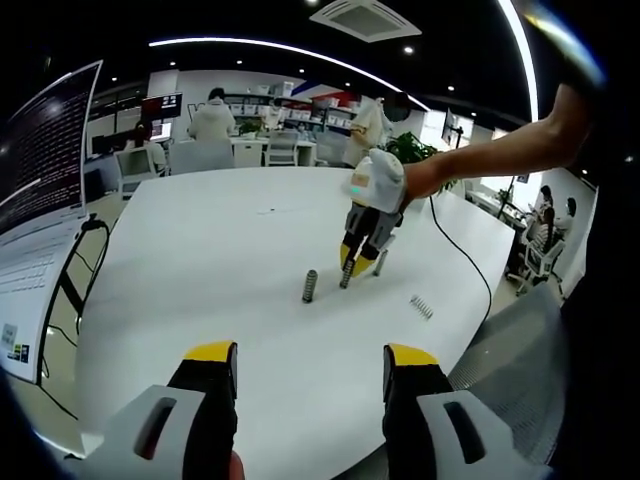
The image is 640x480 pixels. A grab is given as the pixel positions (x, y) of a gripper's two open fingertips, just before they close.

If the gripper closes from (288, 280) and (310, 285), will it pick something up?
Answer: No

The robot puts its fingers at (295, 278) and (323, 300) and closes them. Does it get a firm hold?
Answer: Yes

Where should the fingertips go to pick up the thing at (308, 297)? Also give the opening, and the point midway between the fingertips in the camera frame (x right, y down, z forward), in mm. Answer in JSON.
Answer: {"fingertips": [[298, 286], [321, 290]], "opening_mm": 36, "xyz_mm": [-7, 59, 316]}

